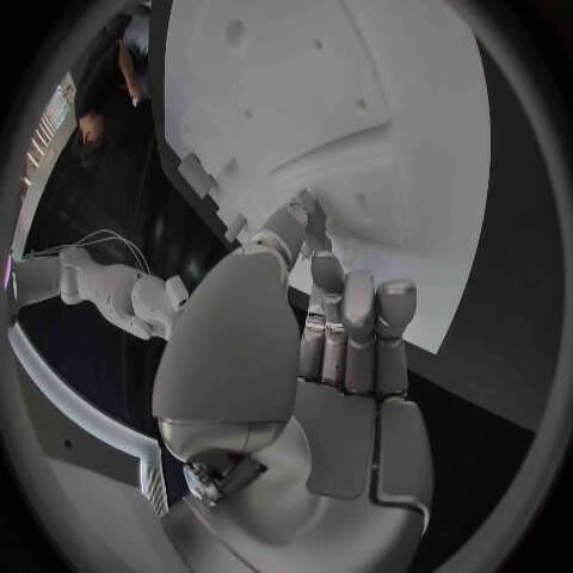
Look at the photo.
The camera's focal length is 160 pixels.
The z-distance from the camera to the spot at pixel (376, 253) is 13.2 cm.
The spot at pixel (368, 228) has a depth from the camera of 11.0 cm.
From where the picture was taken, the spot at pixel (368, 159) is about 7.9 cm away.
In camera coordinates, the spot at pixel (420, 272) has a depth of 10.7 cm.
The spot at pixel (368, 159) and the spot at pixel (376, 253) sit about 7.2 cm from each other.
